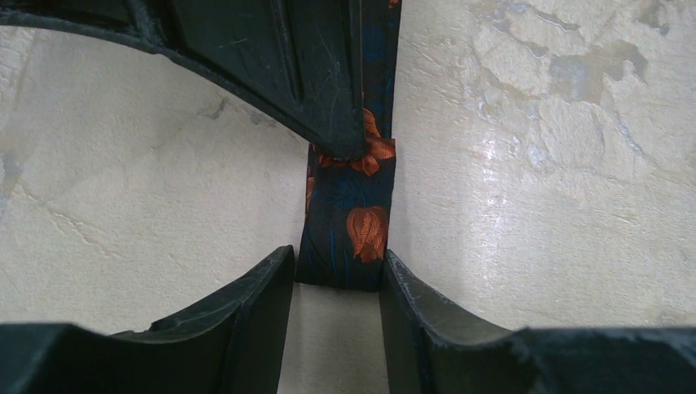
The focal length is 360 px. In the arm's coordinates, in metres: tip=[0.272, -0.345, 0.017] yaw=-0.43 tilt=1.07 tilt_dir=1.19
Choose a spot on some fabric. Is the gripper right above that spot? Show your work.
Fabric: at (349, 185)
Going straight down, the gripper lands at: (335, 256)
Error right in the image: about 0.006 m
Error up in the image: about 0.029 m
Image right, in the arm's axes = (cos(yaw), sin(yaw)) = (cos(-0.43), sin(-0.43)) = (0.909, -0.417)
Image up, in the arm's axes = (-sin(yaw), cos(yaw)) = (0.417, 0.909)
Move = error right * image right + error up * image up = 0.006 * (0.909, -0.417) + 0.029 * (0.417, 0.909) = (0.018, 0.024) m
New position = tip + move = (0.272, -0.345) + (0.018, 0.024) = (0.290, -0.321) m
Distance to move = sqrt(0.018^2 + 0.024^2) = 0.030 m
Lined up (within 0.02 m)? 0.030 >= 0.02, so no
